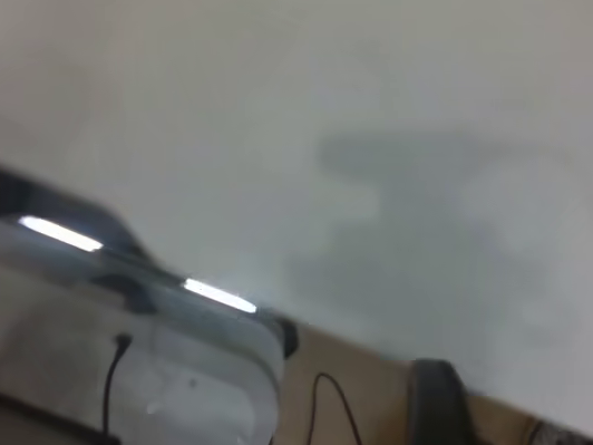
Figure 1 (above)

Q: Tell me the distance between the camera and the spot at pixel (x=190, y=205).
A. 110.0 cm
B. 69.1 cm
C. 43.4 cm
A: C
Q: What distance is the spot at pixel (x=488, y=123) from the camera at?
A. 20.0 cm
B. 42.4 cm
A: B
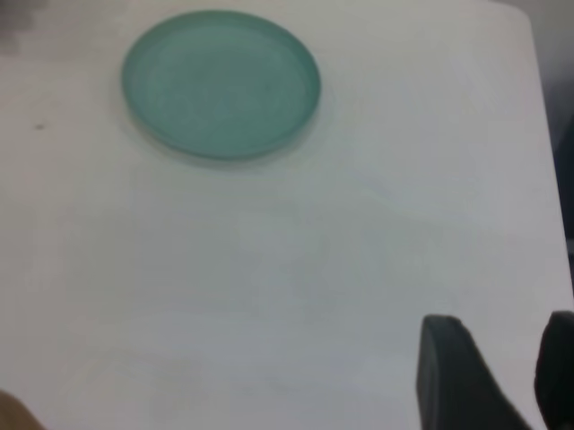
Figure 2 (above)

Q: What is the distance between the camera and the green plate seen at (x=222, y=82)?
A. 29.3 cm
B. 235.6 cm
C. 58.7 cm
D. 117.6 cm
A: C
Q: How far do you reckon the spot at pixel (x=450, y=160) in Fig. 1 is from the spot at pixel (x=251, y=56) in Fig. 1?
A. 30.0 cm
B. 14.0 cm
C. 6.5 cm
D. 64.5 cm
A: B
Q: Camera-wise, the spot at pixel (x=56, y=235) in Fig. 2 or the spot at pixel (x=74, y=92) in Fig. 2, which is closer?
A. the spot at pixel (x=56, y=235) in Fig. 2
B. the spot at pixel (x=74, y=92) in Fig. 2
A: A
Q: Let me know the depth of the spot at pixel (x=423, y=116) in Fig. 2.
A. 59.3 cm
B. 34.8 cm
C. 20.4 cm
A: A
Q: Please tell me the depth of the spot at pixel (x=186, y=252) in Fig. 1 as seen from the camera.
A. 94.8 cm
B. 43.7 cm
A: B
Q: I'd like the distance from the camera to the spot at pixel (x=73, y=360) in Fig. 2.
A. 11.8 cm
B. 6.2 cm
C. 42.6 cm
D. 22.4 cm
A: C
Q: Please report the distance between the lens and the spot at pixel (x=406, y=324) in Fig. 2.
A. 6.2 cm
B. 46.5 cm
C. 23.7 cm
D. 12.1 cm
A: B
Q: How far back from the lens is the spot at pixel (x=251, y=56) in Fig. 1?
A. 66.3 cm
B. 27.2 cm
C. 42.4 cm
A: C
